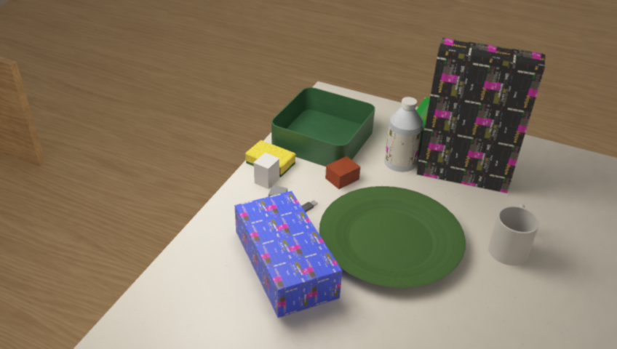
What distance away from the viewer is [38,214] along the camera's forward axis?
2268 mm

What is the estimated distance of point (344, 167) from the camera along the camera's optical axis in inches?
49.97

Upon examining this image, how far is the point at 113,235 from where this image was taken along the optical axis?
7.191ft

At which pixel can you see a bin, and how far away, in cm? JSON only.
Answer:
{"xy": [323, 124], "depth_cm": 144.6}

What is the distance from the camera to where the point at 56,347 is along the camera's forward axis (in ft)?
5.973

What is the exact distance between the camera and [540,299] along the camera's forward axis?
105.4cm

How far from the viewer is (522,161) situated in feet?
4.472

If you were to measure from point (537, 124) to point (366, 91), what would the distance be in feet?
2.641

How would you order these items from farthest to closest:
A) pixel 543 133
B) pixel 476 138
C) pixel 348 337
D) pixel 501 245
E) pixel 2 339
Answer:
pixel 543 133, pixel 2 339, pixel 476 138, pixel 501 245, pixel 348 337

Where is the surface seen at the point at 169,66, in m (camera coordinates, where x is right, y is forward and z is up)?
(-0.707, 3.161, 0.548)

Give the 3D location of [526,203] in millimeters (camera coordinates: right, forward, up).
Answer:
(438, 1251, -58)

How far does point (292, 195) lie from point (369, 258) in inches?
7.08

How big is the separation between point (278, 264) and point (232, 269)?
11.8 cm

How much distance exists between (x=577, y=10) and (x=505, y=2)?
43.8cm

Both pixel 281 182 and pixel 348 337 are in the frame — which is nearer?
pixel 348 337

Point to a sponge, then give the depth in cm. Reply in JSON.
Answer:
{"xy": [272, 150], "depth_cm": 131.7}

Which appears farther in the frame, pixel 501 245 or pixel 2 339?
pixel 2 339

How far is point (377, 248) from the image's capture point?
3.714 feet

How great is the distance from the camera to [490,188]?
1278 millimetres
